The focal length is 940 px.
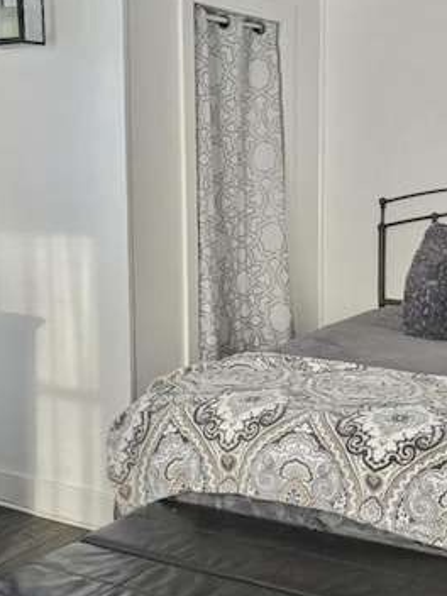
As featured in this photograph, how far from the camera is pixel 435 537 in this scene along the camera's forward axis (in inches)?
89.0

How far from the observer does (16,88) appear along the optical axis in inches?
145

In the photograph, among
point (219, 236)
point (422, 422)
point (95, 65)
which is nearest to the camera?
point (422, 422)

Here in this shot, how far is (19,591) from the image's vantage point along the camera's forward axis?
7.14 ft

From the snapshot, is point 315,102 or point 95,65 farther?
point 315,102

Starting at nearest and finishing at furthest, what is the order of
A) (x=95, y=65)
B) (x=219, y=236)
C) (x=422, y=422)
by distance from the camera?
(x=422, y=422), (x=95, y=65), (x=219, y=236)

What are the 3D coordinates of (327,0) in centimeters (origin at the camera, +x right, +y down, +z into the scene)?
(52, -148, 460)

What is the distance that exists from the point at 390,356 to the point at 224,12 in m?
1.66

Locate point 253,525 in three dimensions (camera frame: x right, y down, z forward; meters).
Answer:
(0.08, 0.60, 2.48)

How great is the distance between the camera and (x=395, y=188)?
14.8 ft

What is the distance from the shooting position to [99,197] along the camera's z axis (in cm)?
351

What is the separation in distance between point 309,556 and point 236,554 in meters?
0.18

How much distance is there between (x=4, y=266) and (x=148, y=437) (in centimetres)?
138

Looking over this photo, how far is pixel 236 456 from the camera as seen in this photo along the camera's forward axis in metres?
2.56

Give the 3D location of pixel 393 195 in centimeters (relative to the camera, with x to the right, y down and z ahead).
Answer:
(83, -50, 453)

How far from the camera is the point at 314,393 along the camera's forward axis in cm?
270

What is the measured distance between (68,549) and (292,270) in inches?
95.7

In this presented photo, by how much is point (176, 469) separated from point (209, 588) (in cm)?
57

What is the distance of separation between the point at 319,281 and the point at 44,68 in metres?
1.86

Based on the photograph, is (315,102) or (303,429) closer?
(303,429)

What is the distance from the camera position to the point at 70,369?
3.68 meters

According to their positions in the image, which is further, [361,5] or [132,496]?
[361,5]

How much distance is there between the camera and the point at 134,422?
9.17ft
